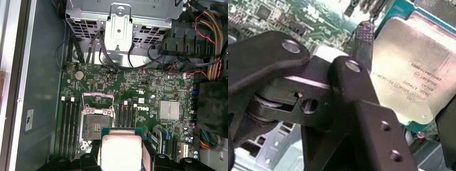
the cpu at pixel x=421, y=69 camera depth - 141 millimeters
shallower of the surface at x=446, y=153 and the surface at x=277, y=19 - The surface at x=446, y=153
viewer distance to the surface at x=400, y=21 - 132 millimeters
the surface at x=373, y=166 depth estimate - 72 millimeters
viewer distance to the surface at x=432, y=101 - 148 millimeters
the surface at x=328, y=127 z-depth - 110 millimeters
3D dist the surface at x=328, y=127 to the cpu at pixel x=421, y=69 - 52 millimeters
